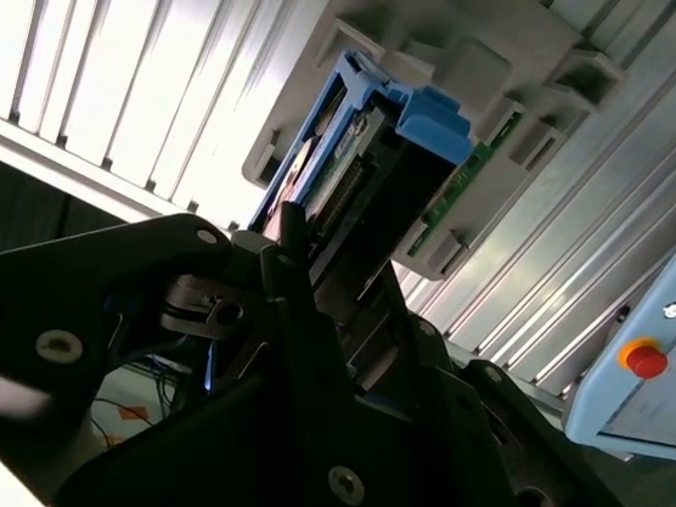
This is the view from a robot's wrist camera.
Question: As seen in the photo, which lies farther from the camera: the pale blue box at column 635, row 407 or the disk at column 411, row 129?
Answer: The pale blue box

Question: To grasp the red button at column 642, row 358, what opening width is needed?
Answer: 30 mm

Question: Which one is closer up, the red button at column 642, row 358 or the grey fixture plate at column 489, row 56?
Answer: The grey fixture plate

